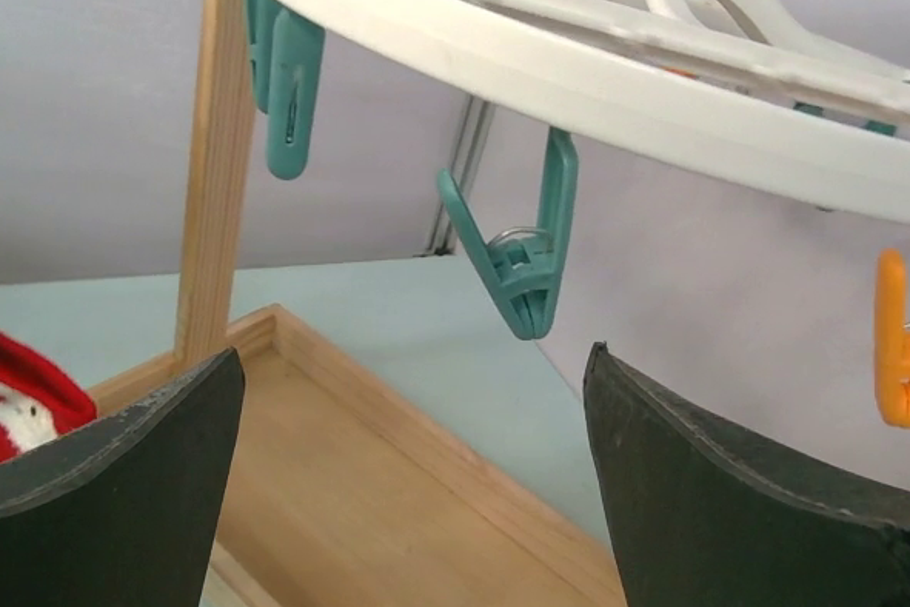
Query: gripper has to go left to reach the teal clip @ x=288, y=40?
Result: Yes
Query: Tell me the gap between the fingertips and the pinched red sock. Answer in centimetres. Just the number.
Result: 14.4
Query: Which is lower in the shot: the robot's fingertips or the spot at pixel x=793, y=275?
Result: The robot's fingertips
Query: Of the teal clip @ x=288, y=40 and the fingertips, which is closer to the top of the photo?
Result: The teal clip @ x=288, y=40
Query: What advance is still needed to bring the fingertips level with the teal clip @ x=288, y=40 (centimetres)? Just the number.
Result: 11.5
